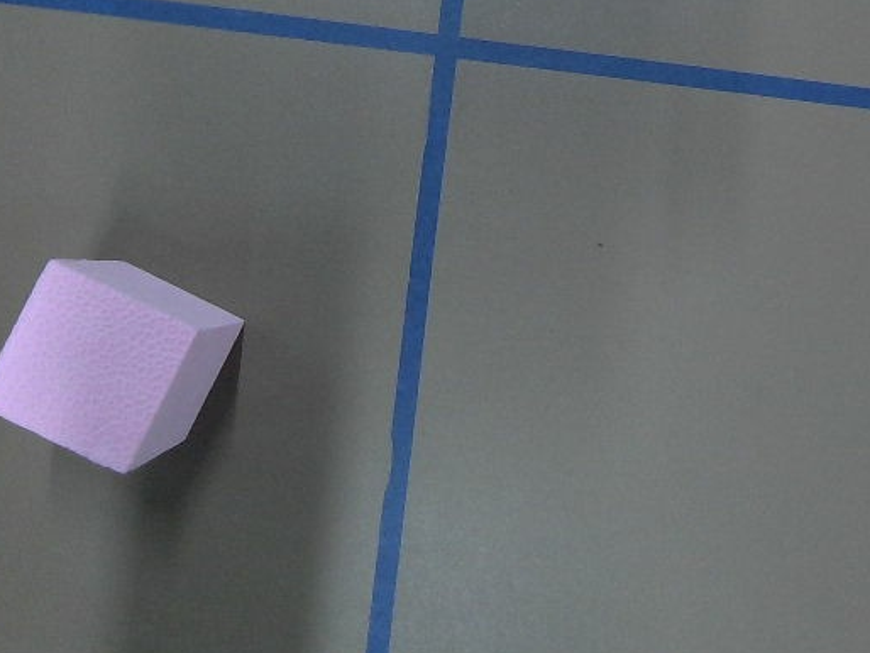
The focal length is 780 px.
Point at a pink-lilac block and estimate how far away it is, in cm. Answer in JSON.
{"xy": [105, 364], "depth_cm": 28.8}
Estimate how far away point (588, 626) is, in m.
0.363
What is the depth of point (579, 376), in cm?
36.4
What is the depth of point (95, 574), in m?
0.349
